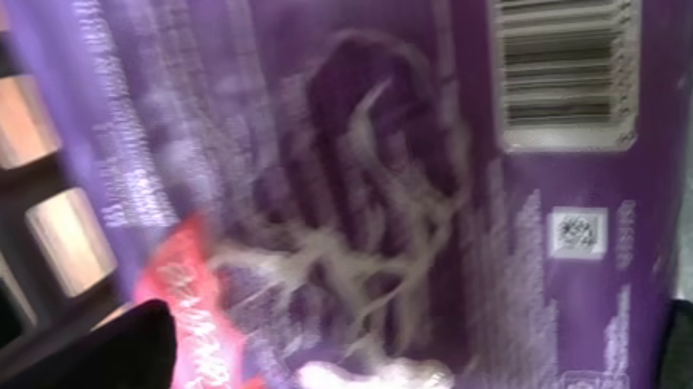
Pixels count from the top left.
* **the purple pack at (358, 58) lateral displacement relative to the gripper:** left by 0.6 cm
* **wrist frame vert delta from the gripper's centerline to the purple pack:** up by 5.2 cm
